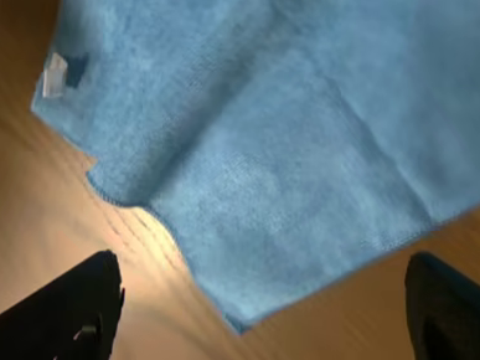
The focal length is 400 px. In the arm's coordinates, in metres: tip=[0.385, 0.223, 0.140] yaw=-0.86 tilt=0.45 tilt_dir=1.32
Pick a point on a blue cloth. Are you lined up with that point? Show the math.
Blue cloth: pixel (342, 72)
Where the gripper would land: (326, 178)
Error right in the picture ≈ 0.009 m
Error up in the picture ≈ 0.061 m
Picture right, in the arm's axes = (cos(yaw), sin(yaw)) = (cos(-0.86), sin(-0.86)) = (0.652, -0.758)
Picture up, in the arm's axes = (-sin(yaw), cos(yaw)) = (0.758, 0.652)
Move = error right × picture right + error up × picture up = 0.009 × (0.652, -0.758) + 0.061 × (0.758, 0.652) = (0.052, 0.033) m
Target = tip + move = (0.385, 0.223) + (0.052, 0.033) = (0.437, 0.256) m
Distance to move = √(0.052² + 0.033²) = 0.062 m
Lined up (within 0.02 m)? 0.062 ≥ 0.02, so no
